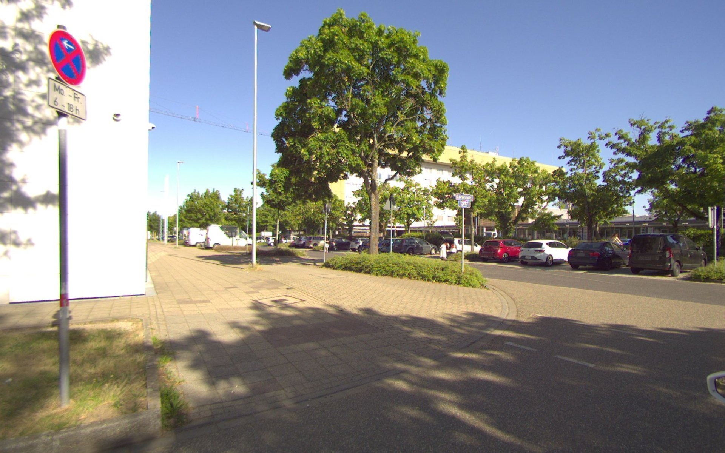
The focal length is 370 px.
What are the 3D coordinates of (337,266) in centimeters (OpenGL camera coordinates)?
(-107, -138, -1422)

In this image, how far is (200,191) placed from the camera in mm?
54409

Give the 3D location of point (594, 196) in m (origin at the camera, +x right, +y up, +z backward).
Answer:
(17.28, 2.35, -28.07)

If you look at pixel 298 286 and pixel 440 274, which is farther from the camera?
pixel 440 274

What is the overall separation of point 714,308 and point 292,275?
992 cm

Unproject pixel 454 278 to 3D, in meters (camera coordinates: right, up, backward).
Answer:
(2.80, -1.46, -11.62)

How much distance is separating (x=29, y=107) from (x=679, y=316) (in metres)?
13.2

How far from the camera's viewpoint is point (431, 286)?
1015 cm

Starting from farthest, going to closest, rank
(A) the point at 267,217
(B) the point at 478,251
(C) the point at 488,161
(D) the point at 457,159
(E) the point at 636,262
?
1. (A) the point at 267,217
2. (C) the point at 488,161
3. (D) the point at 457,159
4. (B) the point at 478,251
5. (E) the point at 636,262

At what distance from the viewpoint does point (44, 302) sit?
7147 millimetres

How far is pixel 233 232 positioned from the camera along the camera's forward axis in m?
39.3

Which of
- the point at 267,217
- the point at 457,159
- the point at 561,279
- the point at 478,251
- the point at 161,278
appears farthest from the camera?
the point at 267,217

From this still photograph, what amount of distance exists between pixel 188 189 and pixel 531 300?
54.3 metres

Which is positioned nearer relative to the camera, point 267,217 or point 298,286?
point 298,286

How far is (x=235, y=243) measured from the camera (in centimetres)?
3746

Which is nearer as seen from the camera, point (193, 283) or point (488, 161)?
point (193, 283)

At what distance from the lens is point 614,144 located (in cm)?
2542

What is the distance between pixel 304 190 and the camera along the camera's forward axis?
51.8 feet

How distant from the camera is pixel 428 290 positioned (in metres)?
9.49

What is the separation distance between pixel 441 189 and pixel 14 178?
22.6 meters

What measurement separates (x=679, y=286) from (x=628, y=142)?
57.8 ft

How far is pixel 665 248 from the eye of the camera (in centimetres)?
1590

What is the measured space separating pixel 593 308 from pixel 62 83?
9.02 m
